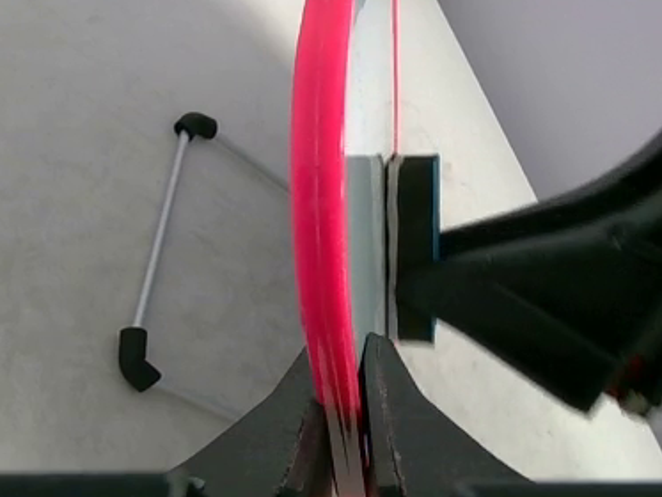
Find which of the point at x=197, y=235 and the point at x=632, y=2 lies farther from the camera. Looks like the point at x=632, y=2.
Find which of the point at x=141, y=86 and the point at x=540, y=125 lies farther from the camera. Looks like the point at x=540, y=125.
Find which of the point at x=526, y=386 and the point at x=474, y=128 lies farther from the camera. Looks like the point at x=474, y=128.
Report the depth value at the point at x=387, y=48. Around 620 mm.
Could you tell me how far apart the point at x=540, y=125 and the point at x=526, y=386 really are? I'd say 367 mm.
